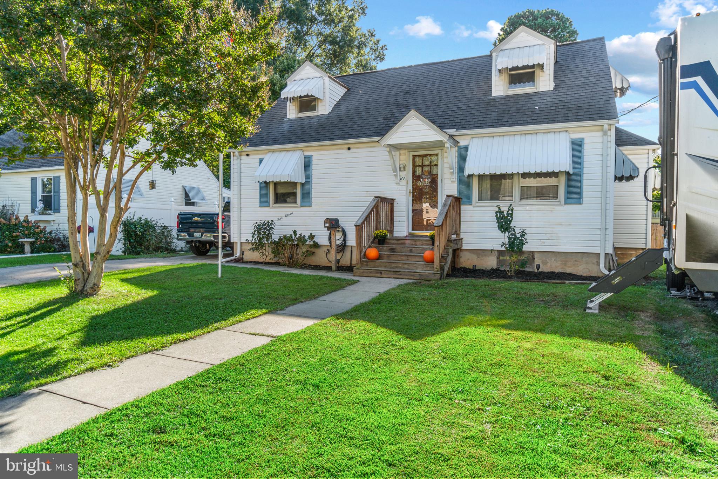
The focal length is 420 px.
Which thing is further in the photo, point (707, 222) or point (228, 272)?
point (228, 272)

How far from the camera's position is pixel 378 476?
7.34 feet

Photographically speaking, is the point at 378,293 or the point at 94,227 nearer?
the point at 378,293

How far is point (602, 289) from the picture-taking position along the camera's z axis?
564 centimetres

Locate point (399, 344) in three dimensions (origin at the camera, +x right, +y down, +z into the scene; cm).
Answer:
(42, 110, 446)

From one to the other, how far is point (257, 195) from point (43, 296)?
6.55 metres

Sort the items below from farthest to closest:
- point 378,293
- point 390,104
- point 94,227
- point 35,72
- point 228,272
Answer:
point 94,227, point 390,104, point 228,272, point 378,293, point 35,72

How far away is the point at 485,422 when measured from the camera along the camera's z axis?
279 cm

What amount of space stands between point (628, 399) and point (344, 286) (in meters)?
5.57

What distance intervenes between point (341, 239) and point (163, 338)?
273 inches

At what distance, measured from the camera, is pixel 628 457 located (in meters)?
2.38

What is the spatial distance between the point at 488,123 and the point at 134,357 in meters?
8.78

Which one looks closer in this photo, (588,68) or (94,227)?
(588,68)

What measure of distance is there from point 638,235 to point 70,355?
12347 millimetres

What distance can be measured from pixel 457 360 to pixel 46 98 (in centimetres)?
595

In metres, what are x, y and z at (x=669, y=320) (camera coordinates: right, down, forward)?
(4.13, 1.08, 5.61)

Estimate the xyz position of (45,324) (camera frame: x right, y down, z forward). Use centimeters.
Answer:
(-379, 102, 511)

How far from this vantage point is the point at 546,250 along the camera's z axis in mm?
9539

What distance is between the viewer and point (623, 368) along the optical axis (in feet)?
12.2

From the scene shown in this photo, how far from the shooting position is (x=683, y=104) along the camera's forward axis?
4480mm

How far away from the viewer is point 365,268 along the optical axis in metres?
9.57

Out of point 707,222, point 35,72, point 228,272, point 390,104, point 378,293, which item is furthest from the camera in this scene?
point 390,104

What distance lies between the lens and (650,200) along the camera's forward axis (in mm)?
5461
